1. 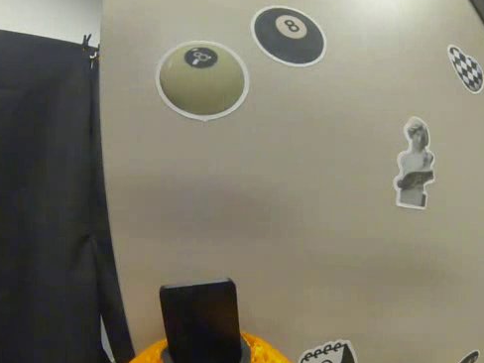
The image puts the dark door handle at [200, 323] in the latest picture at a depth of 11.3 cm.
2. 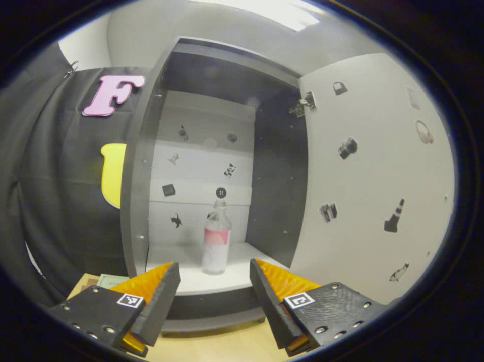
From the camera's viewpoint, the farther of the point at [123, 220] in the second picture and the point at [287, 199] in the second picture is the point at [287, 199] in the second picture.
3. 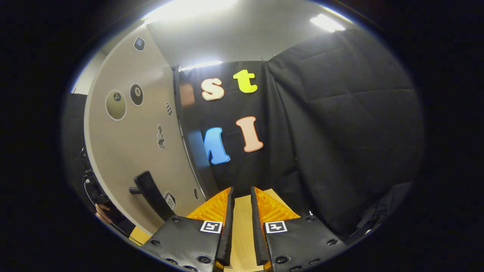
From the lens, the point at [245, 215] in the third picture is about 63.6 cm away.
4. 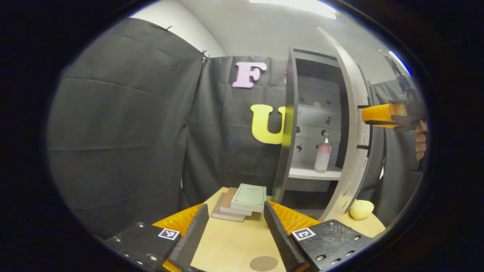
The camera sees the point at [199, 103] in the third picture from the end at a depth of 52.0 cm.
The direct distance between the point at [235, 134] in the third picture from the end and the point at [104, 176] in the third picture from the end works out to 58.0 cm.
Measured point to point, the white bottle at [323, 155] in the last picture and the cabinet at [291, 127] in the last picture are 21.8 cm apart.
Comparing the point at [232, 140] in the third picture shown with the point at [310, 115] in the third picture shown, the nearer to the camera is the point at [310, 115] in the third picture shown.
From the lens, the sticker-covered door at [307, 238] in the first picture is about 15.1 cm away.
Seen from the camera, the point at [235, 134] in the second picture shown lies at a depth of 58.6 cm.
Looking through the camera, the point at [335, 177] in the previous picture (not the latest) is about 60.8 cm away.
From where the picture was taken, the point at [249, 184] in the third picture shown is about 94.9 cm away.
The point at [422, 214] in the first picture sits 16.9 cm from the camera.
